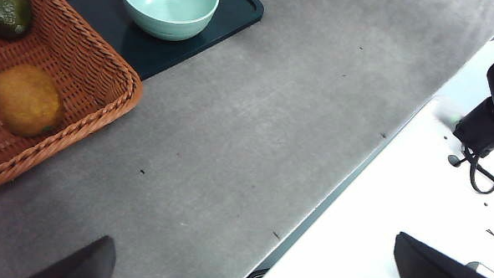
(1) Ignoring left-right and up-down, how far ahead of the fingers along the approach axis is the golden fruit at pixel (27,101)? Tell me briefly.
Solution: Looks like 23.9 cm.
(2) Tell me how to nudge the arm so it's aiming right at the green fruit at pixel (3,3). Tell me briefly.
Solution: Jog 26.1 cm to the left and 7.8 cm up.
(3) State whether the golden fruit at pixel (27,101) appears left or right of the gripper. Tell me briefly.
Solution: From what I can see, left.
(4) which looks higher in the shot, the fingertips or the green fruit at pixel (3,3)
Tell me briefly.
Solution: In the shot, the green fruit at pixel (3,3) appears higher than the fingertips.
